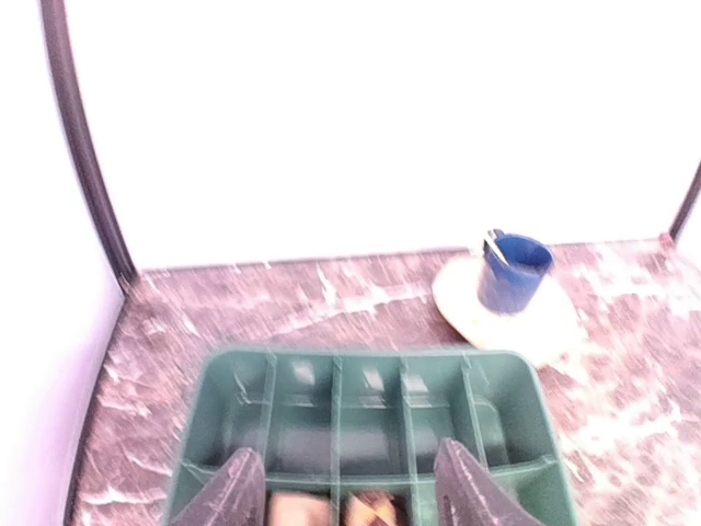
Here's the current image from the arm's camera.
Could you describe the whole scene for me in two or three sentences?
A green tray divided into compartments sits on a marble-patterned surface, with a couple of tan or brownish items in its nearer compartments. Behind it to the right, a blue cup with a thin light-coloured utensil or stick in it rests on a pale plate. The background is bright white with dark edging at the sides, and two dark gripper fingers reach in from the bottom.
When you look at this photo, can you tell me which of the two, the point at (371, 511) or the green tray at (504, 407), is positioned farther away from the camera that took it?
green tray
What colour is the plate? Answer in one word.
Cream
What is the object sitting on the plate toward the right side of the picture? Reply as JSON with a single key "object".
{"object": "cup"}
